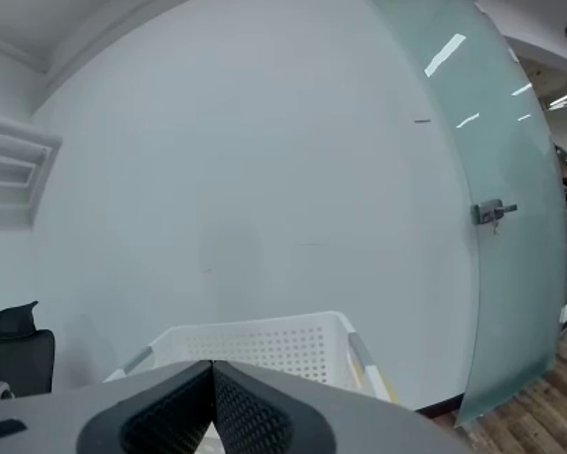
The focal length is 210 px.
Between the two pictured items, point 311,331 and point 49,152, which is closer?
point 311,331

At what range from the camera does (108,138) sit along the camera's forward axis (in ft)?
2.760

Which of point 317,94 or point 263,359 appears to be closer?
point 263,359

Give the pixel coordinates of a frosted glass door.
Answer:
(515,198)

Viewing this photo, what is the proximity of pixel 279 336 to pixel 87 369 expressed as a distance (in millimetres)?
1539

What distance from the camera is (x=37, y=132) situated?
662mm

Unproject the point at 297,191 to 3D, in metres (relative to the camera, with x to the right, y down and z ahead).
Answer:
(0.055, -0.136, 0.833)

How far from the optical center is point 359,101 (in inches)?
33.00

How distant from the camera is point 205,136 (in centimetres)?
83.8

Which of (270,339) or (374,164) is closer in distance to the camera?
(270,339)

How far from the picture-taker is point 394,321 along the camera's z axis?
827 millimetres

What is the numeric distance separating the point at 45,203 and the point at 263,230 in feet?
4.855

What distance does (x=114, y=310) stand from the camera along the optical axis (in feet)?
2.720

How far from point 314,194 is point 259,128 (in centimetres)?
34.3

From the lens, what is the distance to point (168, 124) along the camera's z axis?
841 mm

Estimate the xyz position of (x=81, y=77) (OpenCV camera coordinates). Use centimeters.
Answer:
(-123.0, -108.0, 85.0)

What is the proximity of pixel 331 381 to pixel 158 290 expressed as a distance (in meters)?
0.824

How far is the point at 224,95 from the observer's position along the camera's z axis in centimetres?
84.0
